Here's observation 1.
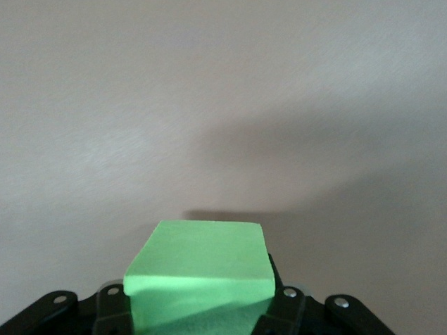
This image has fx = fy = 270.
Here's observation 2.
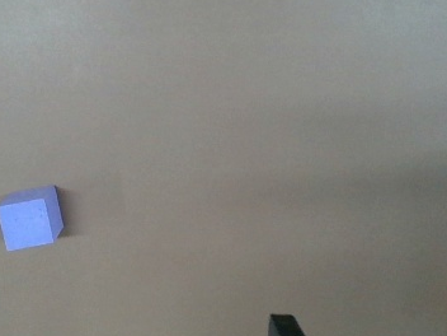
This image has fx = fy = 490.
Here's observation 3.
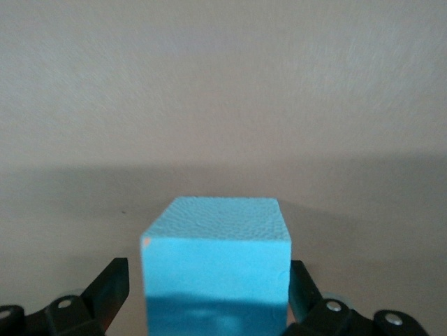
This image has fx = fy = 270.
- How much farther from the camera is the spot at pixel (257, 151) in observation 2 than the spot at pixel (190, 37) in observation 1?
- 47.5 centimetres
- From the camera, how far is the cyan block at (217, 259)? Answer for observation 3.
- ~10.5 centimetres
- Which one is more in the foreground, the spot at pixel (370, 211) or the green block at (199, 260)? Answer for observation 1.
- The green block at (199, 260)
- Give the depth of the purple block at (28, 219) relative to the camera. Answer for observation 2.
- ~58.1 centimetres
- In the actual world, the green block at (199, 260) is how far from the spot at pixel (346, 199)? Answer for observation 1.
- ~12.1 centimetres
